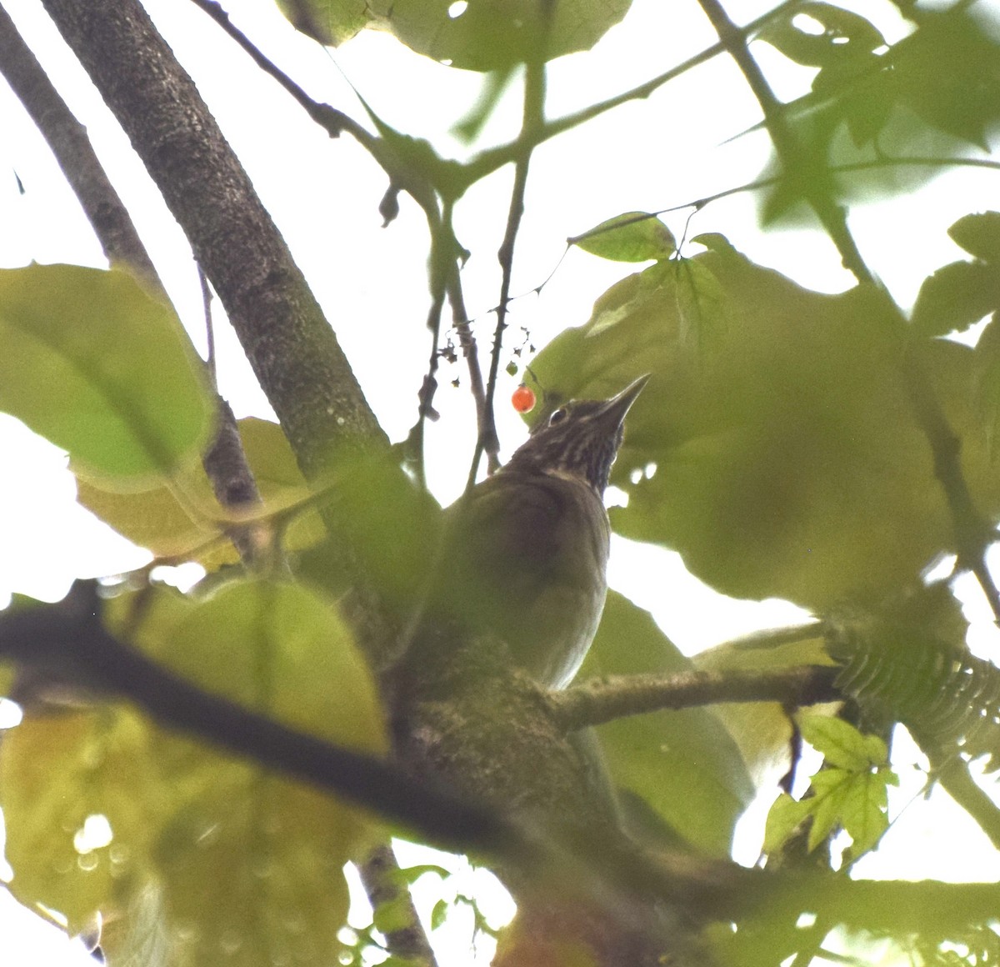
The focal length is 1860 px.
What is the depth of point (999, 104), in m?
0.53
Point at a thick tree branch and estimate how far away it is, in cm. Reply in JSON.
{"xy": [688, 693], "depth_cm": 86.3}
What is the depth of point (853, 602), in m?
0.85
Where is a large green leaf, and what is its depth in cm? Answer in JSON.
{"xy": [669, 739], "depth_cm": 91.5}
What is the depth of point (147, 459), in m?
0.65
